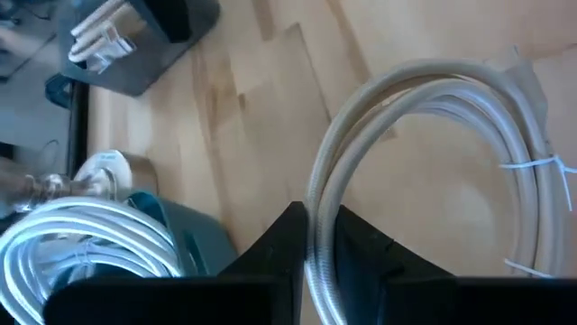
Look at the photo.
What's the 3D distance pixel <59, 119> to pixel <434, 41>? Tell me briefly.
285.8 centimetres
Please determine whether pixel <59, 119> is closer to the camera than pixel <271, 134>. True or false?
False.
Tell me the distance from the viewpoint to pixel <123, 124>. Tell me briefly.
About 40.2 centimetres.
